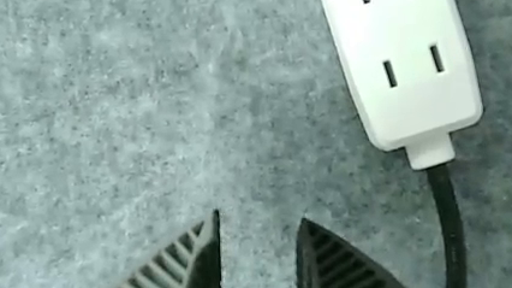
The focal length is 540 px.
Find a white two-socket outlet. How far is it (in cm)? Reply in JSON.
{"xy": [400, 41], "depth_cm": 12.3}
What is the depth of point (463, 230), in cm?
13.4
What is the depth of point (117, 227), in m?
0.145
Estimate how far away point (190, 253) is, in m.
0.106
